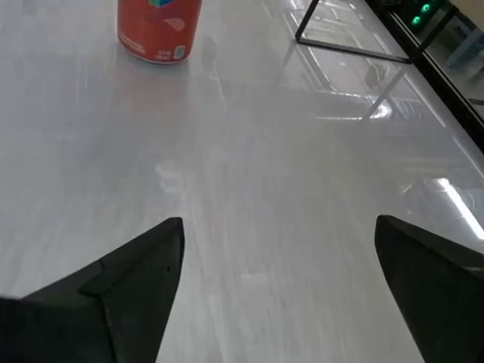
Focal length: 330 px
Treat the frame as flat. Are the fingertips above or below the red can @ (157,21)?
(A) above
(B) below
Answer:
B
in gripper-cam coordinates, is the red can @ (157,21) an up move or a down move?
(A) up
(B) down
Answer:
A
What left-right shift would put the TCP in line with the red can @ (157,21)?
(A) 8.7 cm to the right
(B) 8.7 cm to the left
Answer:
B
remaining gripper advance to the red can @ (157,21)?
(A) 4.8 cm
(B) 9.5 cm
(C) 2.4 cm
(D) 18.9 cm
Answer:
D
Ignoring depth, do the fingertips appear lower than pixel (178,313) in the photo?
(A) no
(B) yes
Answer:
A
